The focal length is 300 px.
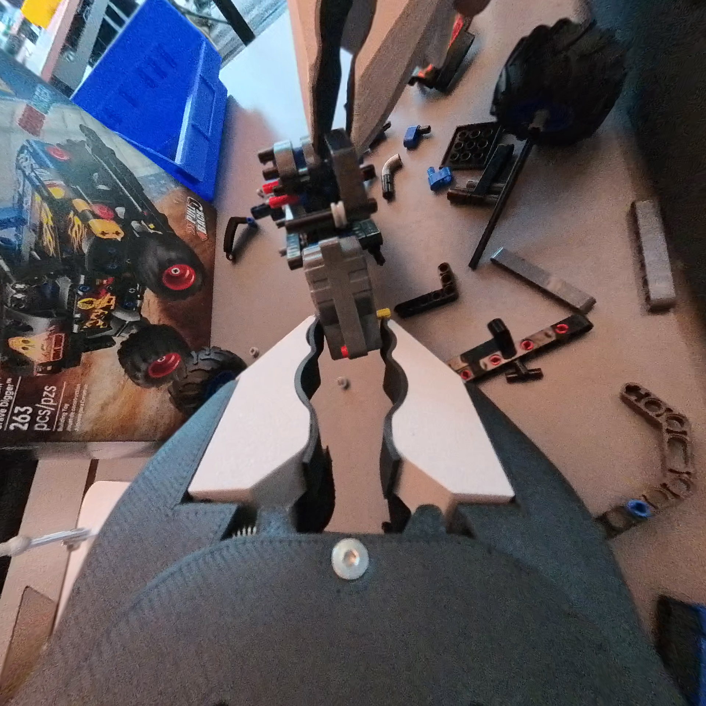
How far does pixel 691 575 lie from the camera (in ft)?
0.35

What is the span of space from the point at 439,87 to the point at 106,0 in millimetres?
2751

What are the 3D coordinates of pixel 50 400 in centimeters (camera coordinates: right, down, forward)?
(-18.2, 2.9, 17.8)

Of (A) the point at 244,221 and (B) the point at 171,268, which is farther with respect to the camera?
(A) the point at 244,221

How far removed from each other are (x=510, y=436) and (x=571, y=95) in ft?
0.55

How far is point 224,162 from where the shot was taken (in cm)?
36.2

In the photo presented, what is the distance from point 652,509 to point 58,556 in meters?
0.52

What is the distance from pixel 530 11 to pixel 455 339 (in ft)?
0.77

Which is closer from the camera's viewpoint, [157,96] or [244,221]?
[244,221]

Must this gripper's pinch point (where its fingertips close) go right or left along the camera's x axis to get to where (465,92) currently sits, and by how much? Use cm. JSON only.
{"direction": "right", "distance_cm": 8.0}

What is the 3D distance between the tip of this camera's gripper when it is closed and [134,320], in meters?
0.19

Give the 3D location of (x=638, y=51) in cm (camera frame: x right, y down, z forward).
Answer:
(14.0, -14.8, 14.6)

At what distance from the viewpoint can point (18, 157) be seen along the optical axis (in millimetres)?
194

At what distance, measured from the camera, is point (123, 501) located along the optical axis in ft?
0.20

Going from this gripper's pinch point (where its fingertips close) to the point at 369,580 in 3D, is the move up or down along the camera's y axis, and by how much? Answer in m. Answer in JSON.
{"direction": "down", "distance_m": 0.051}

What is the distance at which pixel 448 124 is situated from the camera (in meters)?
0.21

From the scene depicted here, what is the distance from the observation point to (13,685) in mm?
309

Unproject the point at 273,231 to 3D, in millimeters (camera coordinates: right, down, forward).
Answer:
(-76, -116, 282)

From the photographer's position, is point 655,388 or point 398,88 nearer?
point 398,88

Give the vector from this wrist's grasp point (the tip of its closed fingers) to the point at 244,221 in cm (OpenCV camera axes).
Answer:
(-10.7, -11.3, 14.0)

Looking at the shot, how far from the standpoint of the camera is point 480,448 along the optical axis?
0.07 meters

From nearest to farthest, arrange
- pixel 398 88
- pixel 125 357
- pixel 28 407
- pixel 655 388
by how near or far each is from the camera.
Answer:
1. pixel 398 88
2. pixel 655 388
3. pixel 28 407
4. pixel 125 357

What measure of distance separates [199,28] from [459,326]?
3624 millimetres

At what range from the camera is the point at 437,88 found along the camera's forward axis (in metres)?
0.22

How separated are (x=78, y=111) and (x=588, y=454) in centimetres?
41.4

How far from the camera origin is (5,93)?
197mm

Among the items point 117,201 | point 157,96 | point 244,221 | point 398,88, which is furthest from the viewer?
point 157,96
